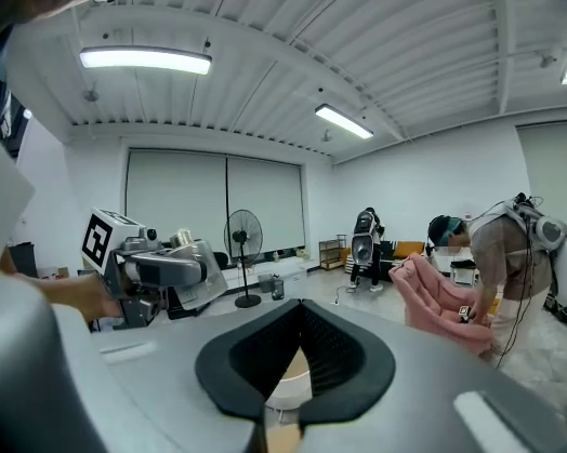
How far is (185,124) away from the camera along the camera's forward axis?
2388mm

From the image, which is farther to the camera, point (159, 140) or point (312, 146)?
point (312, 146)

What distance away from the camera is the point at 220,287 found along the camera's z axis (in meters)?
0.209

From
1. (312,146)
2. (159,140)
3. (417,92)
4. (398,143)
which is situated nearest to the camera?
(417,92)

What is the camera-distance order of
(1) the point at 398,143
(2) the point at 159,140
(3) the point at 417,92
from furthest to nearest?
(1) the point at 398,143, (2) the point at 159,140, (3) the point at 417,92

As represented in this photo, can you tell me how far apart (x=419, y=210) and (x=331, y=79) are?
2779mm

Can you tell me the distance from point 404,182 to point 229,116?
3.484 m

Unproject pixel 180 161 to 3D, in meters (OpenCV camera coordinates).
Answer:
(-1.914, -1.177, 2.685)

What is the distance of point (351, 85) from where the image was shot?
1.590 m

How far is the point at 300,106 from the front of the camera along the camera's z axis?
84.46 inches

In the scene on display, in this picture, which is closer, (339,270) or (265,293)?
(265,293)

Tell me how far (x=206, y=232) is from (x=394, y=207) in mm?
3818

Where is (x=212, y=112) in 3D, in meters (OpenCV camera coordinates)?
(-1.130, -1.743, 2.172)

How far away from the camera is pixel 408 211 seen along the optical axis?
276.2 cm

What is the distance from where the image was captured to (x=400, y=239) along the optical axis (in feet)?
9.611

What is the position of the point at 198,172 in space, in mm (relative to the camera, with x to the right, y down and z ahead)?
(-1599, -1001, 2854)

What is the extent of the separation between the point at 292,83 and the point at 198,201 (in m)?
2.429

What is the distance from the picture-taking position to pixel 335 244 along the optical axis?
411.8cm

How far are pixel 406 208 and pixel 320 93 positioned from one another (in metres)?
2.665

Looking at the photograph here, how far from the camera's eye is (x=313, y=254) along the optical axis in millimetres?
3854

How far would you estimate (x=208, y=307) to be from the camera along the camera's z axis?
7.815ft

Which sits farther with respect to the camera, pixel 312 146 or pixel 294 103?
pixel 312 146

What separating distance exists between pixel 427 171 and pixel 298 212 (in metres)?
2.935
